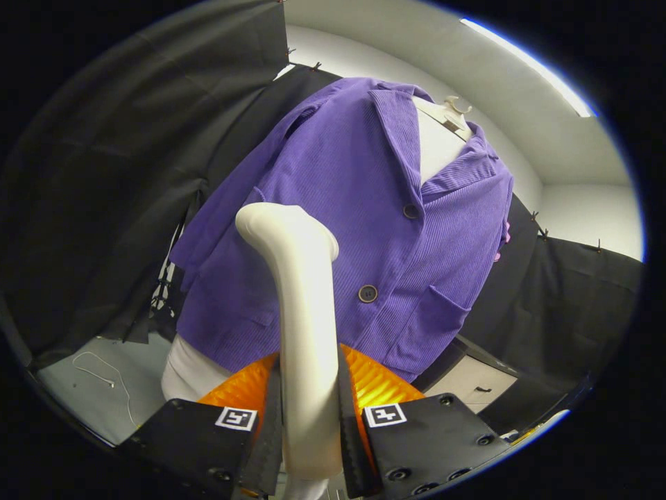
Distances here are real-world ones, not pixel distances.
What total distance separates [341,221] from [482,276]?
0.249m

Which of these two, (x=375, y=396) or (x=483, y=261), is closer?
(x=375, y=396)

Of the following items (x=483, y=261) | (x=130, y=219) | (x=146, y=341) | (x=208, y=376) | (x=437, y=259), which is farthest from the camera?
(x=146, y=341)

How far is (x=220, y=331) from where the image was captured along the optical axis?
220 millimetres

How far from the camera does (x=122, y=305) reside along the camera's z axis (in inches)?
28.26

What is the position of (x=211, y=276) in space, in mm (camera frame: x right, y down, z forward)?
(-137, 33, 231)

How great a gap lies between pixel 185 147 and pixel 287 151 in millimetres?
775

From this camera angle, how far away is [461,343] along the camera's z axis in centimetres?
33.6

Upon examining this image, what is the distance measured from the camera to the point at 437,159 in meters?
0.300

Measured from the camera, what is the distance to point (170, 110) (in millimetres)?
484

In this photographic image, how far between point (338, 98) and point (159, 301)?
1.330 meters

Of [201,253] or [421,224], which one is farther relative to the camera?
[201,253]

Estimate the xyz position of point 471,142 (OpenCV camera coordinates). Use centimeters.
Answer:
(25.8, -22.7, 31.3)

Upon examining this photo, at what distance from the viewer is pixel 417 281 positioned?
0.882 ft

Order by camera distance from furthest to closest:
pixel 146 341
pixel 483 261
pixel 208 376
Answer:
1. pixel 146 341
2. pixel 483 261
3. pixel 208 376

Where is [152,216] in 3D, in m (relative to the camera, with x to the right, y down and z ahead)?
(-0.715, -0.166, 0.690)

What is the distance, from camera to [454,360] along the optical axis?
330mm

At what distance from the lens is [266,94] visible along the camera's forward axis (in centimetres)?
97.0

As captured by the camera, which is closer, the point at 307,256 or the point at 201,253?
the point at 307,256

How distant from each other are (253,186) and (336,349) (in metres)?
0.227

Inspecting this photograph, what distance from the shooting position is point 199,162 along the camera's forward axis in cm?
81.1

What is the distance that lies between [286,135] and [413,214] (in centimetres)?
19.9

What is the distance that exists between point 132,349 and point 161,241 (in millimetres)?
859
